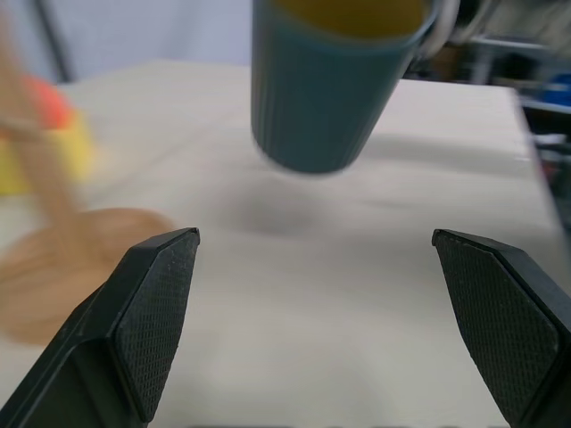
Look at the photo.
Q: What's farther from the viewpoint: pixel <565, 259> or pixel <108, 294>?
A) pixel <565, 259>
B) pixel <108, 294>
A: A) pixel <565, 259>
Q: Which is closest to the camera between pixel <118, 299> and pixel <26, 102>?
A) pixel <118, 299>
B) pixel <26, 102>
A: A) pixel <118, 299>
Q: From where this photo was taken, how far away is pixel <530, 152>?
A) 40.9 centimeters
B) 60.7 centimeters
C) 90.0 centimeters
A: A) 40.9 centimeters
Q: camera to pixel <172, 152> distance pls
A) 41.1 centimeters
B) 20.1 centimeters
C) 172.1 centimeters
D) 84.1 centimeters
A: A) 41.1 centimeters
